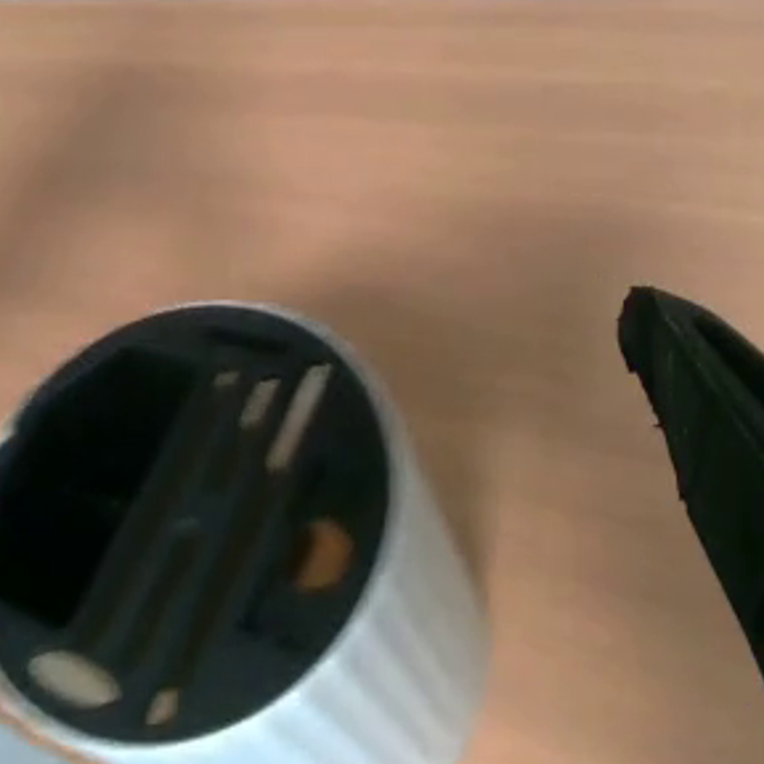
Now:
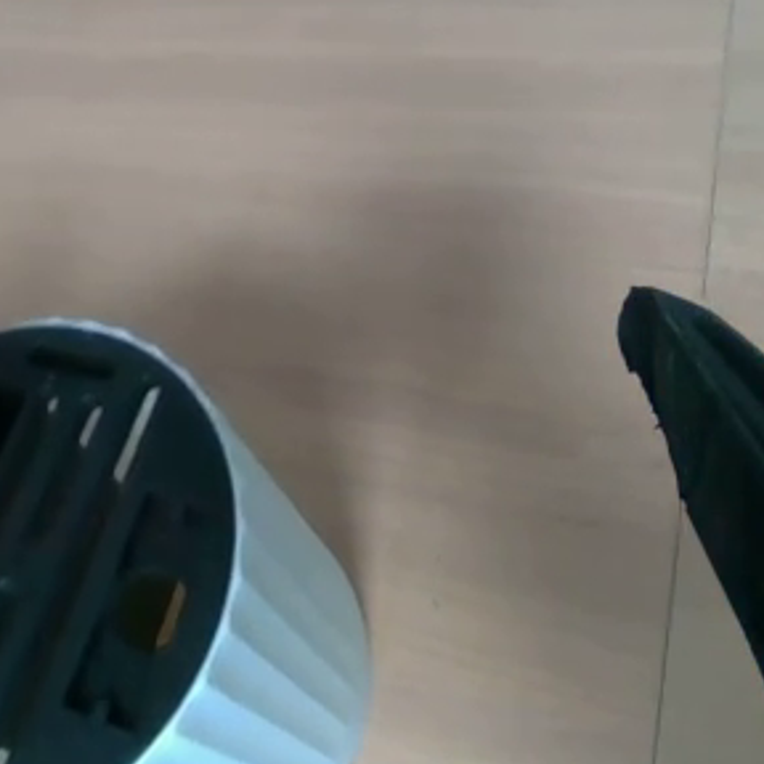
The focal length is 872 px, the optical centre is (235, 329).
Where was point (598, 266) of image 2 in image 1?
[733, 290]
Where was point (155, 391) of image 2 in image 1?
[323, 367]
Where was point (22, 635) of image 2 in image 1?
[201, 570]
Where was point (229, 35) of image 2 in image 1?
[371, 55]
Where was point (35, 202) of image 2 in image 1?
[182, 206]
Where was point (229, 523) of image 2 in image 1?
[384, 488]
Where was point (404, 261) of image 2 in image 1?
[537, 276]
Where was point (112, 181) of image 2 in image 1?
[255, 189]
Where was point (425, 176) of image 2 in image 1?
[561, 196]
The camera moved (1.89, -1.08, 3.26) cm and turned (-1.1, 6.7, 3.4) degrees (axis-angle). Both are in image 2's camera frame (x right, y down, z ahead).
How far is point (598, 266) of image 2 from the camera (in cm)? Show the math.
In image 1: (733, 290)
Lens distortion: small
Corrected for the turn = (733, 290) rotated by (1.1, -6.7, -3.4) degrees = (603, 251)
Shift in y = 251 - 266 = -15 px
Pixels from centre = 251 - 329 = -78 px
Depth = (focal length * move down - pixels from centre * move ahead) / shift = (872 * (-1.08) - (-78) * 3.26) / (-15) = (-941.76 - (-254.28)) / (-15) = -687.48 / (-15) = 45.8 cm
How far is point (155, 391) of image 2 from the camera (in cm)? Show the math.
In image 1: (323, 367)
Lens distortion: small
Corrected for the turn = (323, 367) rotated by (1.1, -6.7, -3.4) degrees = (222, 348)
Shift in x = 222 - 155 = 67 px
Pixels from centre = 222 - 235 = -13 px
Depth = (focal length * move right - pixels from centre * move ahead) / shift = (872 * 1.89 - (-13) * 3.26) / 67 = (1648.08 - (-42.38)) / 67 = 1690.46 / 67 = 25.2 cm
